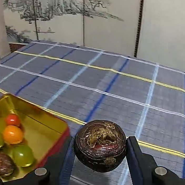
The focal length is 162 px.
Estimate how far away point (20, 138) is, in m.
0.26
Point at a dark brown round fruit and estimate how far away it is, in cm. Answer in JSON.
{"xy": [100, 145], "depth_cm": 10.8}
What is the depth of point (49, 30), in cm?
127.2
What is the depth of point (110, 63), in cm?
51.6
